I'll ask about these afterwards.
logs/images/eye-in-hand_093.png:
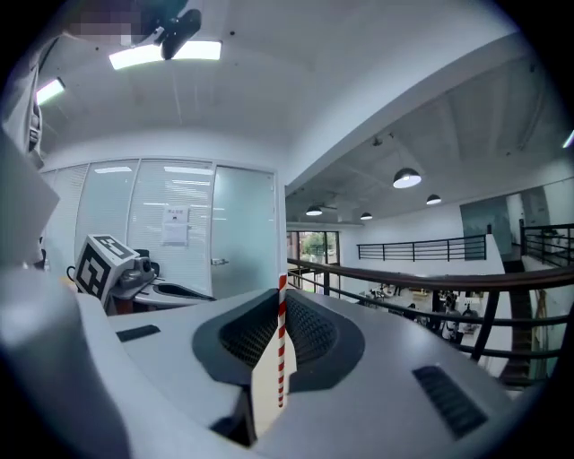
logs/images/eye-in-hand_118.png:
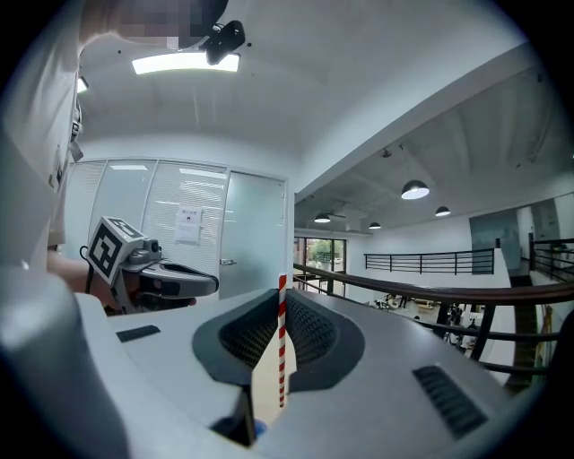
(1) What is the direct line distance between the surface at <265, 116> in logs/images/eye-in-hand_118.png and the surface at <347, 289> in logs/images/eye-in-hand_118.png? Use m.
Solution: About 7.83 metres
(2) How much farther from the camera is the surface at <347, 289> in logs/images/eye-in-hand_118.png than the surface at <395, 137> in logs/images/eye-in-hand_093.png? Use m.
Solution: 4.10 metres
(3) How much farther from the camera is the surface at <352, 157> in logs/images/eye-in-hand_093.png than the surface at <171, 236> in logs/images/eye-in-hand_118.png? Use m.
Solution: 1.92 metres
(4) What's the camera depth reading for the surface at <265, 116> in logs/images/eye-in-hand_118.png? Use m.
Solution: About 2.11 metres
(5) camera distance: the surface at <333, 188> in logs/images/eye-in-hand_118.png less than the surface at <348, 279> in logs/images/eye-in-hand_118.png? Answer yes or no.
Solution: No
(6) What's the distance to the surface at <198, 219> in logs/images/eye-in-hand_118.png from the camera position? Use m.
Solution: About 1.62 metres
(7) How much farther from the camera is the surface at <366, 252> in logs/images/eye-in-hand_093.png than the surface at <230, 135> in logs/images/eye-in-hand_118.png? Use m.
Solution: 5.04 metres
